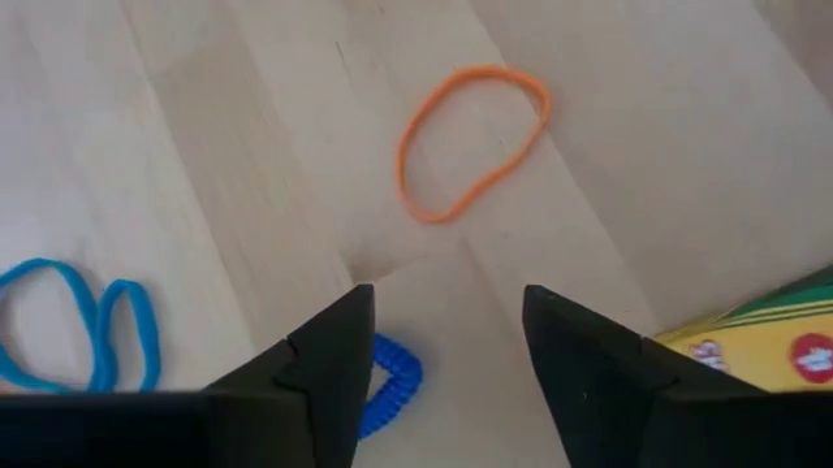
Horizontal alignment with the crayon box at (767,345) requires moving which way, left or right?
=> Right
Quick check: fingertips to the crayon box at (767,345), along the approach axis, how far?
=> 0.015 meters
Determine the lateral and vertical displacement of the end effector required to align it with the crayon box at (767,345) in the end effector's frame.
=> Right by 0.099 meters, down by 0.024 meters
